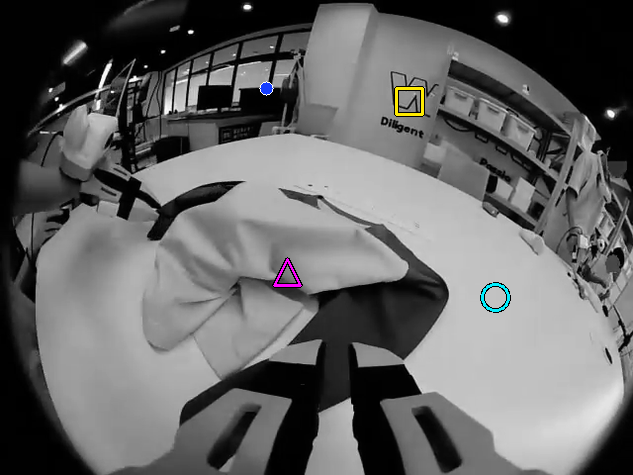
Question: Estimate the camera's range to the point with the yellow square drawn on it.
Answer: I'd say 1.834 metres.

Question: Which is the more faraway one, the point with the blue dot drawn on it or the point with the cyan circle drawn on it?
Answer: The farther one is the point with the blue dot drawn on it.

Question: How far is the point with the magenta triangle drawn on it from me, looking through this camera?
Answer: Its depth is about 0.187 metres.

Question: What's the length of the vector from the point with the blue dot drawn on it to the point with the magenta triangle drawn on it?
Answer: Straight line: 3.480 metres.

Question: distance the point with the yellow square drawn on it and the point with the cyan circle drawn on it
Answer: About 2.469 metres apart.

